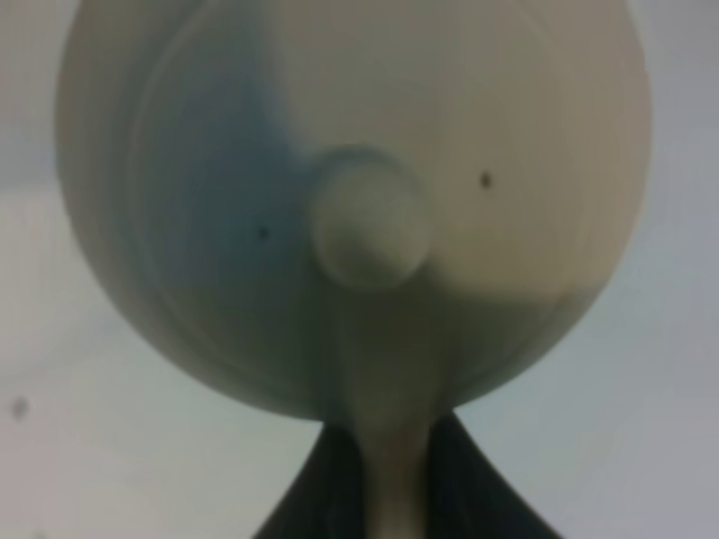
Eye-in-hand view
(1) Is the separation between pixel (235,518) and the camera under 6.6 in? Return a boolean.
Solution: False
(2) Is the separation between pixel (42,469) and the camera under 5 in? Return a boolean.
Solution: False
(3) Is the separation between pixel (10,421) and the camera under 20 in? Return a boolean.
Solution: True
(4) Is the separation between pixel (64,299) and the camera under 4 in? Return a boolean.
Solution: False
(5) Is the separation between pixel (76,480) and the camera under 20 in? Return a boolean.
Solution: True
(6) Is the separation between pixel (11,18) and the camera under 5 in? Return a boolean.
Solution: False
